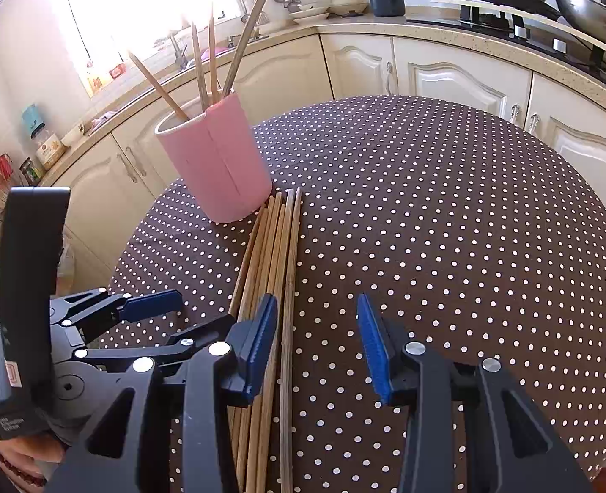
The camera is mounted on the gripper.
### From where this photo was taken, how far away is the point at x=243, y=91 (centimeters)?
80.4cm

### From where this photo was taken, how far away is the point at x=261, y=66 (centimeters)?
76.4cm

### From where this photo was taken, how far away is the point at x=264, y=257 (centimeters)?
20.3cm

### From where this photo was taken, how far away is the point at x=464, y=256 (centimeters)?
16.2cm

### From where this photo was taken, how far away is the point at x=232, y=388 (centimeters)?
6.5cm

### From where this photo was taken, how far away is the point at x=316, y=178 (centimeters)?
25.4cm

